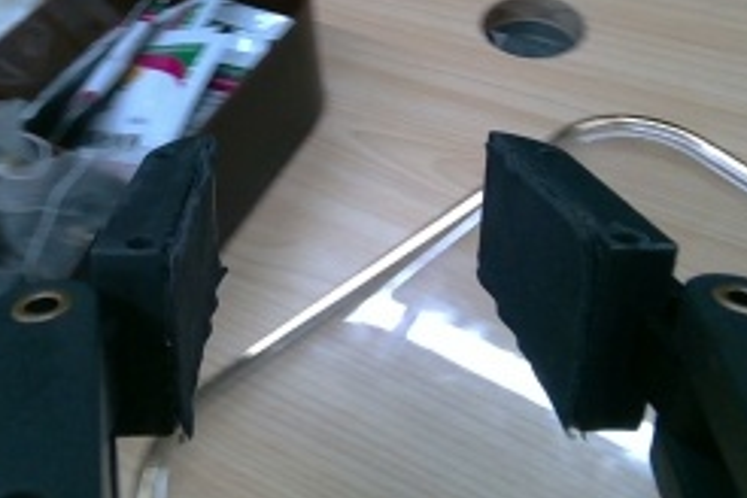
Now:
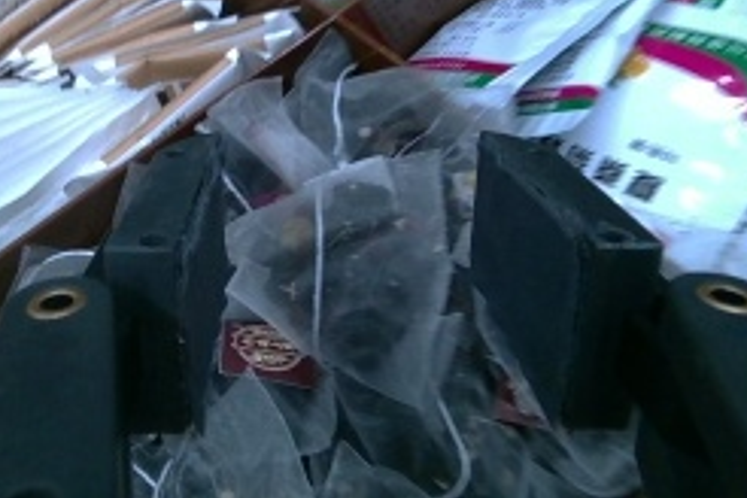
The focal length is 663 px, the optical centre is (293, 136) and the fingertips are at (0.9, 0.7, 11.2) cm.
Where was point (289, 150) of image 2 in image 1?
out of view
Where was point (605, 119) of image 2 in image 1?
[114, 110]
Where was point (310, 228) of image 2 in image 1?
out of view
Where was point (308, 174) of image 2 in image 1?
out of view
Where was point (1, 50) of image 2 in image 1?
out of view
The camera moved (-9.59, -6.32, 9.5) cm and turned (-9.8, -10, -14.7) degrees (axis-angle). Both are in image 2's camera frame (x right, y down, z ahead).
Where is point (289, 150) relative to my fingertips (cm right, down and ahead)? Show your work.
In image 1: out of view, so can't triangulate
Estimated depth ≈ 15.9 cm
Right of the camera = (x - centre x) · depth / focal length = (289 - 293) · 15.9 / 663 = -0.1 cm
Down from the camera = (y - centre y) · depth / focal length = (150 - 136) · 15.9 / 663 = 0.3 cm
Offset = (right, down, depth) - fingertips = (-0.1, 0.3, 15.9) - (0.9, 0.7, 11.2) = (-1.0, -0.4, 4.7) cm
Between the fingers? no
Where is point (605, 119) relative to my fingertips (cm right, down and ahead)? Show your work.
In image 1: (114, 110)
Lens distortion: small
Without the rotation = (114, 110) rotated by (9.8, 10, 14.7) degrees = (257, -32)
Parallax in x = 257 - 605 = -348 px
Pixels from centre = 257 - 293 = -36 px
Depth = (focal length · move right - pixels from centre · move ahead) / parallax = (663 · (-9.59) - (-36) · 9.5) / (-348) = (-6358.17 - (-342)) / (-348) = -6016.17 / (-348) = 17.3 cm
Right of the camera = (x - centre x) · depth / focal length = (605 - 293) · 17.3 / 663 = 8.1 cm
Down from the camera = (y - centre y) · depth / focal length = (119 - 136) · 17.3 / 663 = -0.4 cm
Offset = (right, down, depth) - fingertips = (8.1, -0.4, 17.3) - (0.9, 0.7, 11.2) = (7.2, -1.1, 6.1) cm
Between the fingers? no
